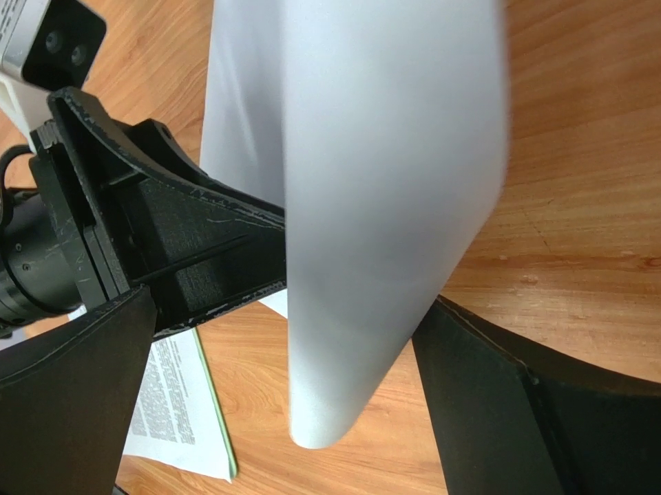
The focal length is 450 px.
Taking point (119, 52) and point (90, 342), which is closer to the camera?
point (90, 342)

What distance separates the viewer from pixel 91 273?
0.16m

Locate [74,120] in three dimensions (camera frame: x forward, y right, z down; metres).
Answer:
(0.155, -0.096, -0.048)

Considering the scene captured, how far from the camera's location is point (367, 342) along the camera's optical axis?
13.5 centimetres

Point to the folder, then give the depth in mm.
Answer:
(216, 420), 335 mm

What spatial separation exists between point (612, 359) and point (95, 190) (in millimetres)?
190

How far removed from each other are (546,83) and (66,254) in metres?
0.18

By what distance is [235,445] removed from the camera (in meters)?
0.33

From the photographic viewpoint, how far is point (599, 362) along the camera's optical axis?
0.530 ft

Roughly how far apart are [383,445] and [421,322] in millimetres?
123

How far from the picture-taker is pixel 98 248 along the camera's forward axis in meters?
0.16

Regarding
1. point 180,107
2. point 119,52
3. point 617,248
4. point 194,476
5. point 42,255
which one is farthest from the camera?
point 194,476

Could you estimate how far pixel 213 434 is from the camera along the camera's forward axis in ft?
1.13

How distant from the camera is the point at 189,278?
169 mm

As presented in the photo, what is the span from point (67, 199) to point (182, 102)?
0.509 ft

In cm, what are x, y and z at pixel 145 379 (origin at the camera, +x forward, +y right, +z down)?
(41.6, -18.1, 12.9)

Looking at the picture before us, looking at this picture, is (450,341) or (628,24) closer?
(450,341)

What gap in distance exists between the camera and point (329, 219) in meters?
0.13
